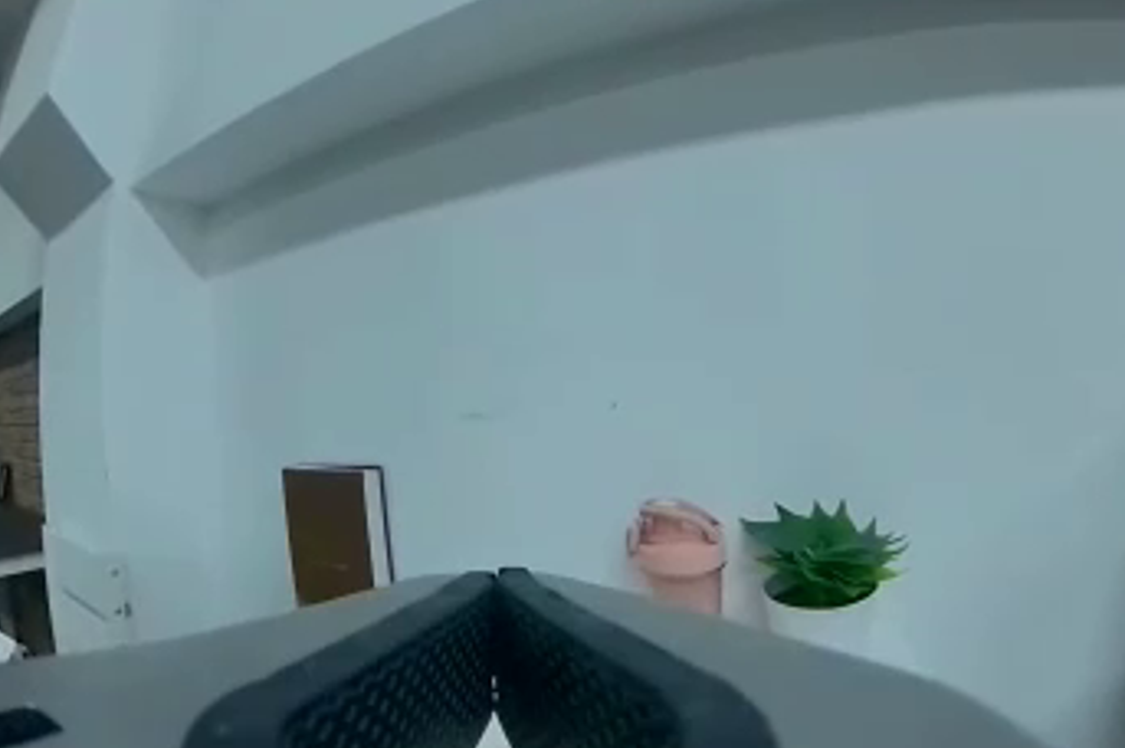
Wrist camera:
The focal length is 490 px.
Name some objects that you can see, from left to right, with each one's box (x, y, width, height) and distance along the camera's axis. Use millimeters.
brown book: [282, 466, 112, 141]; 623 mm
pink cup: [626, 499, 99, 118]; 420 mm
green potted plant: [745, 502, 160, 128]; 350 mm

